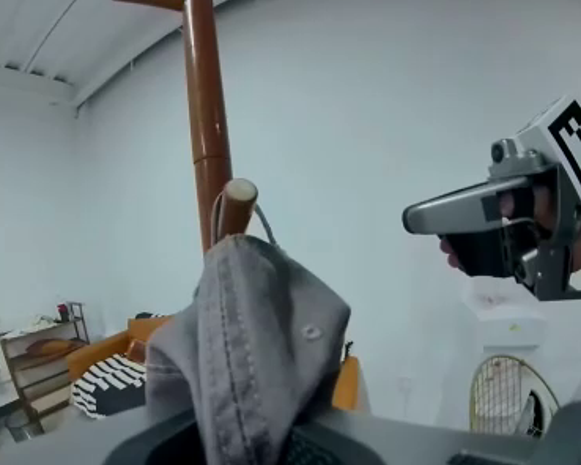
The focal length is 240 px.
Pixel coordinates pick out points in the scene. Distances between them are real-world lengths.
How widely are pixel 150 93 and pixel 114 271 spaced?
147.2cm

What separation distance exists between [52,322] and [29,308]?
0.25 meters

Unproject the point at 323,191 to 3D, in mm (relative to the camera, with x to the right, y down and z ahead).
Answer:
(162, -199, 1188)

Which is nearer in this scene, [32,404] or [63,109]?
[32,404]

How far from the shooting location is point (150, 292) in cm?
150.8

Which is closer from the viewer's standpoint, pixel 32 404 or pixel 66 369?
pixel 32 404

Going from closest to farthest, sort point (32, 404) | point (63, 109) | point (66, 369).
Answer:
point (32, 404) → point (66, 369) → point (63, 109)

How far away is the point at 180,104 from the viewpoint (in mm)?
1443

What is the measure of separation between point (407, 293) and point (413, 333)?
19.8 cm

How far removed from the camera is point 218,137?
196 mm

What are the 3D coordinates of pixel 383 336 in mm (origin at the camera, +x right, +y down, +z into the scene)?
(476, 491, 1101)

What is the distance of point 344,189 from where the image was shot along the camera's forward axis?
116.3cm

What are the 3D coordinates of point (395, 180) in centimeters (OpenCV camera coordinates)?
(48.3, -24.3, 109.9)

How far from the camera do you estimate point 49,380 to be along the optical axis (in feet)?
3.32

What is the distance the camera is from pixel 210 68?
0.20 metres

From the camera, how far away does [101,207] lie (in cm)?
165.1

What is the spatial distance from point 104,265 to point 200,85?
213.0 centimetres

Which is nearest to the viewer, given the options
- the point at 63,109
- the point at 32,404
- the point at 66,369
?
the point at 32,404

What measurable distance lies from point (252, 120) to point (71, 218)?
1.79 meters

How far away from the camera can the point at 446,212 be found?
18.7cm

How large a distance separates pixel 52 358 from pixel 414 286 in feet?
7.90

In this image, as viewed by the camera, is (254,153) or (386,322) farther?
(254,153)

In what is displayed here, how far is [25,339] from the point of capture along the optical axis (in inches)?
36.72
